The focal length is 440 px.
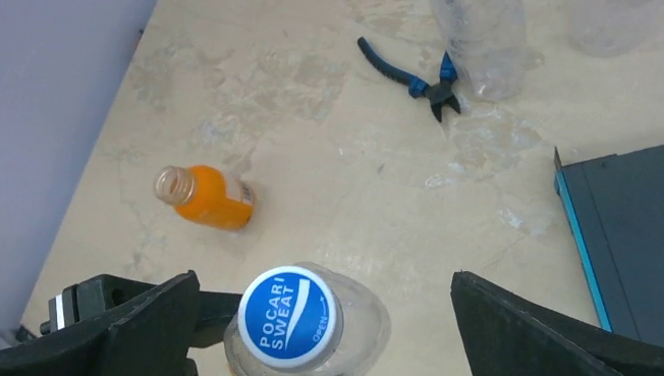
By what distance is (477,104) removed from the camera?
44.9 cm

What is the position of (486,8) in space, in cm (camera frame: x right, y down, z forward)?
(10.9, -12.6, 30.7)

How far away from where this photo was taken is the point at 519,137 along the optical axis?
1.385 ft

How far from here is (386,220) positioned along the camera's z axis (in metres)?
0.460

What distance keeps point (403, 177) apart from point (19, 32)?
1.820 feet

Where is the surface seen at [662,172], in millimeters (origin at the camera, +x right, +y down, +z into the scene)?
(249, -12, 329)

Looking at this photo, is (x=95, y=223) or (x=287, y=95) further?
(x=95, y=223)

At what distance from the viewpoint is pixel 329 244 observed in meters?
0.481

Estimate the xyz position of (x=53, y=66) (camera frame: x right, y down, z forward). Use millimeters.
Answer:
(-409, -178, 638)

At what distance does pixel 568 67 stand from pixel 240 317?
0.413m

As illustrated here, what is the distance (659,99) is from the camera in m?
0.380

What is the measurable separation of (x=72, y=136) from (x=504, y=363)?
29.33 inches

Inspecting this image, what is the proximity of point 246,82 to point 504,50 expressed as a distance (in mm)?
345

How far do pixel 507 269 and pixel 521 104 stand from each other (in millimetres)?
160

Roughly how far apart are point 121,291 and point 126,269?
0.467 m

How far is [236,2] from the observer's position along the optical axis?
634 millimetres

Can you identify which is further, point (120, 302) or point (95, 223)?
point (95, 223)

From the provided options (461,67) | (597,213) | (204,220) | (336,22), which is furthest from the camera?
(336,22)

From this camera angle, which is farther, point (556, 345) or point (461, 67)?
point (461, 67)

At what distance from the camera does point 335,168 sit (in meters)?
0.500

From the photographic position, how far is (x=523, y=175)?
0.413m

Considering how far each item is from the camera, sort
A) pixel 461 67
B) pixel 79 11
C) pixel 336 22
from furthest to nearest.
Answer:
pixel 79 11, pixel 336 22, pixel 461 67

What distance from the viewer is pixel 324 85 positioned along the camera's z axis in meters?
0.534
